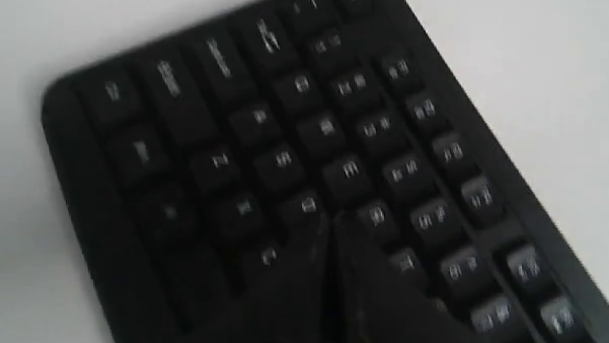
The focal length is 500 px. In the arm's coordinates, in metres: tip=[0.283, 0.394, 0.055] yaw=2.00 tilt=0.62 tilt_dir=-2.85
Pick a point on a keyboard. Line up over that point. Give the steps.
Keyboard: at (311, 99)
Where the gripper would land: (312, 272)
Error right in the image ≈ -0.001 m
Error up in the image ≈ 0.060 m
Image right, in the arm's axes = (cos(yaw), sin(yaw)) = (cos(2.00), sin(2.00)) = (-0.416, 0.909)
Image up, in the arm's axes = (-sin(yaw), cos(yaw)) = (-0.909, -0.416)
Move = error right × image right + error up × image up = -0.001 × (-0.416, 0.909) + 0.060 × (-0.909, -0.416) = (-0.054, -0.026) m
Goal = tip + move = (0.283, 0.394) + (-0.054, -0.026) = (0.229, 0.368) m
Length of the move = √((-0.054)² + (-0.026)²) = 0.060 m
Lined up before moving (within 0.02 m)? 0.060 ≥ 0.02, so no
